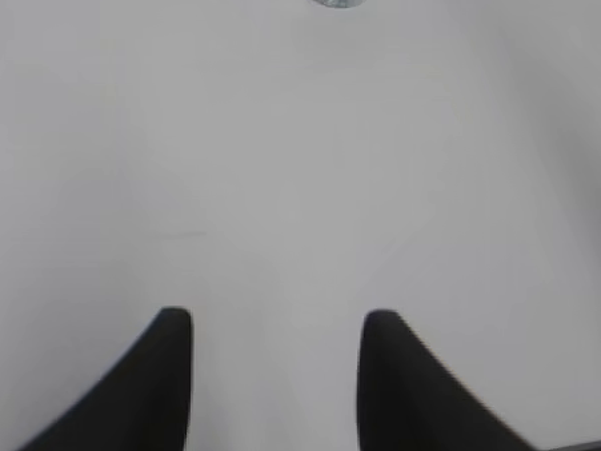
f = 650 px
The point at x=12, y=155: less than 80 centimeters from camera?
yep
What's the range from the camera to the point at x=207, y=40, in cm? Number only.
50.9
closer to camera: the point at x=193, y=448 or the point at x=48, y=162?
point at x=193, y=448
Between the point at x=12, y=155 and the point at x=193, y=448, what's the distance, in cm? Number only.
22.8
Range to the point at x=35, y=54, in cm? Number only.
48.4
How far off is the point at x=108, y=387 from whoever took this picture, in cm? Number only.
9.0
